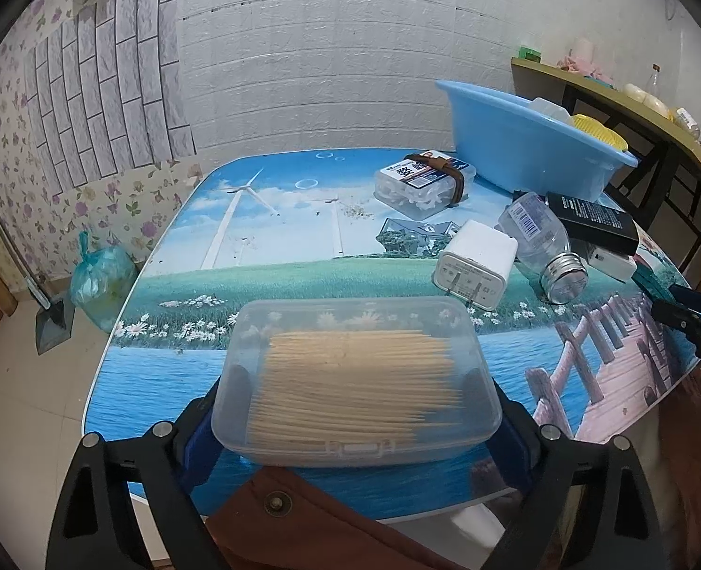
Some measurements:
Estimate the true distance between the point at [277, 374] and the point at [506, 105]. They're about 24cm apart.
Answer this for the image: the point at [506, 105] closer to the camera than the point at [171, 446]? No.
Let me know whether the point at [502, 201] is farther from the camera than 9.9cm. Yes.
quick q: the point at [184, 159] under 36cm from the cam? No.
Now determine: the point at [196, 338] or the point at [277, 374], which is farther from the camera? The farther one is the point at [196, 338].
